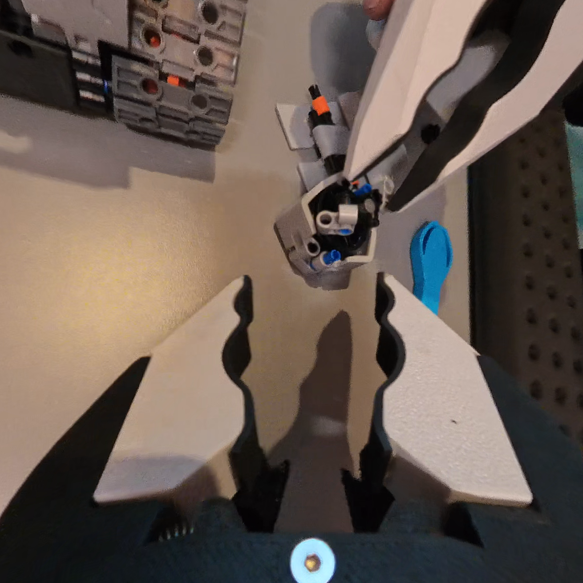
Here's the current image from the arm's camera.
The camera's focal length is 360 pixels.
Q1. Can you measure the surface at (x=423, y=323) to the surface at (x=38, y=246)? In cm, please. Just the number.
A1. 13

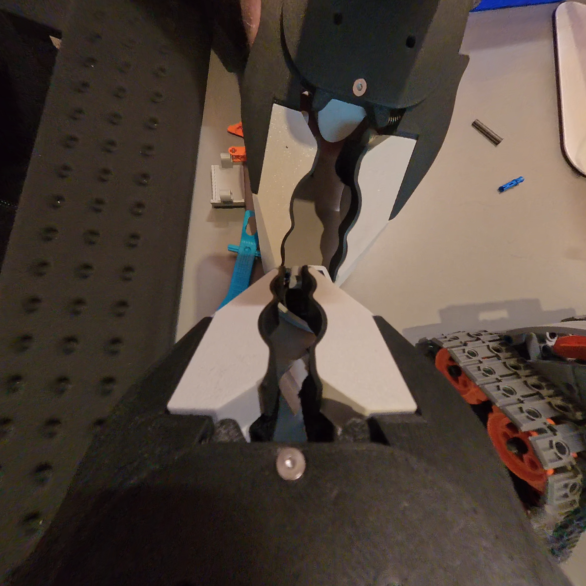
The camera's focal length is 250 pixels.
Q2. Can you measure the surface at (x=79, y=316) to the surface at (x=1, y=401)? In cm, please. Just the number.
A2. 5

